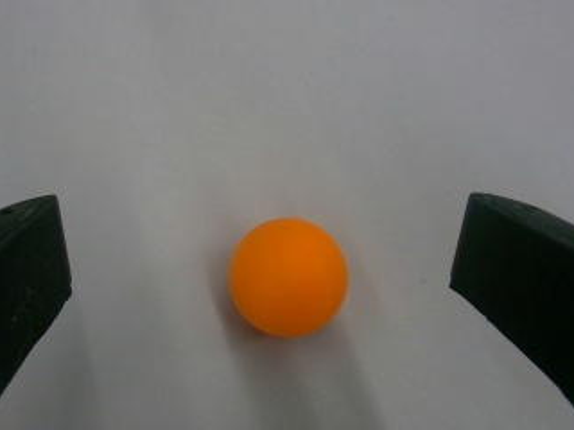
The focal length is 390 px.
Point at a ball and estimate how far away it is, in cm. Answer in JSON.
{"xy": [289, 276], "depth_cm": 12.2}
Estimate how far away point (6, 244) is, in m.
0.07
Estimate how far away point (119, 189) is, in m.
0.17
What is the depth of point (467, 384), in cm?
14.3
